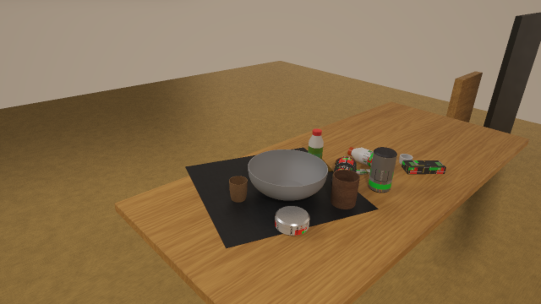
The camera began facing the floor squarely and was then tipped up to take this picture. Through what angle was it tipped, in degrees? ~65 degrees
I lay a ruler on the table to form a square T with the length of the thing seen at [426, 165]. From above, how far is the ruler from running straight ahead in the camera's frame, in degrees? ~4 degrees
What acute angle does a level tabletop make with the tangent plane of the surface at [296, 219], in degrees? ~1 degree
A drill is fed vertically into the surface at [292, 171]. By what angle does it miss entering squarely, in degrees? ~37 degrees
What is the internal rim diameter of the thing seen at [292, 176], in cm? ~22 cm
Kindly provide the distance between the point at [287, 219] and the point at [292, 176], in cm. ~26 cm
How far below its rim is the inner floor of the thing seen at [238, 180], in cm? ~6 cm
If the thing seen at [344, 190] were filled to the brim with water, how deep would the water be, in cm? ~8 cm
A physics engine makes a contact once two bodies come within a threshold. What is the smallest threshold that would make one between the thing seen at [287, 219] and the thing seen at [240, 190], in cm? ~12 cm
